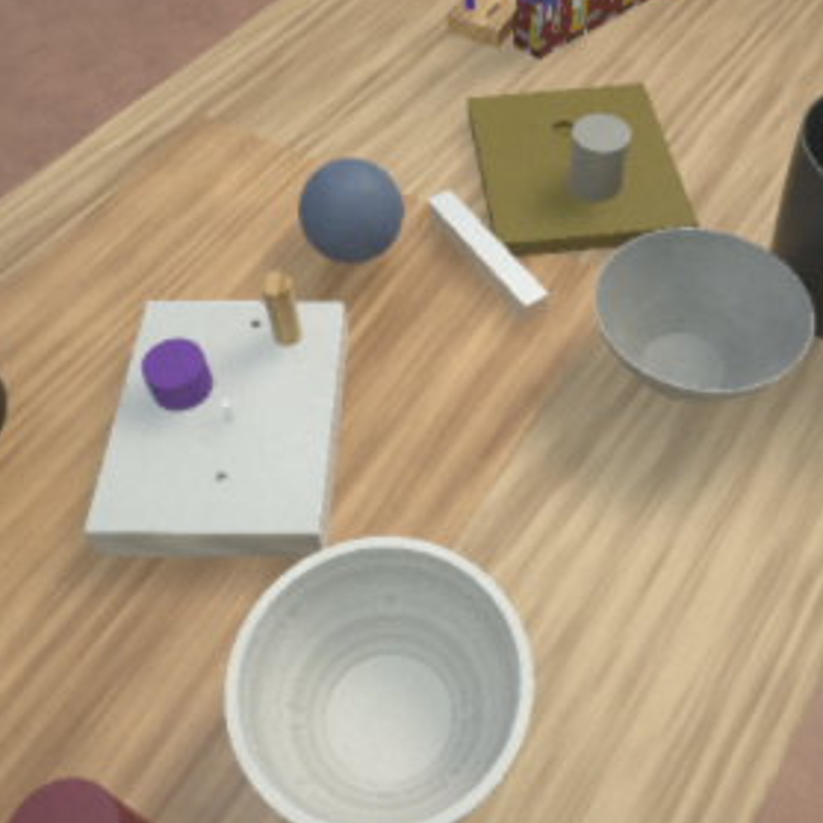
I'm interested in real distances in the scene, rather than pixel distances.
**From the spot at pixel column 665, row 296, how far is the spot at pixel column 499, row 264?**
approx. 8.8 cm

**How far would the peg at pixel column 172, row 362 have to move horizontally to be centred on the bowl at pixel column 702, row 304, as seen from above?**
approx. 24.5 cm

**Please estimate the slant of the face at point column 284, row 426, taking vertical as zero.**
approx. 90 deg

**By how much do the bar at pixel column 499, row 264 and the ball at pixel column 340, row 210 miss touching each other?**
approx. 2.1 cm

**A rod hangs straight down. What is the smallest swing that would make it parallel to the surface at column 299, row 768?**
approx. 35 deg

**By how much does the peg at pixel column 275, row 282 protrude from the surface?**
approx. 3.8 cm

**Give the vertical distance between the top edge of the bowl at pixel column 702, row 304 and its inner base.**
approx. 4.7 cm

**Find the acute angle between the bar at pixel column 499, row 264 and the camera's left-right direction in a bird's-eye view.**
approx. 59 deg

